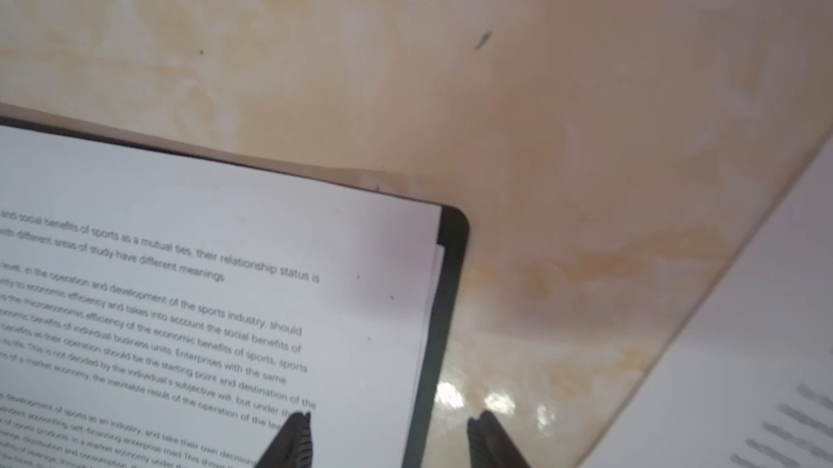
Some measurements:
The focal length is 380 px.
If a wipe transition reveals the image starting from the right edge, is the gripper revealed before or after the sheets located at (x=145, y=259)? before
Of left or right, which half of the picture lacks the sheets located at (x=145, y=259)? right
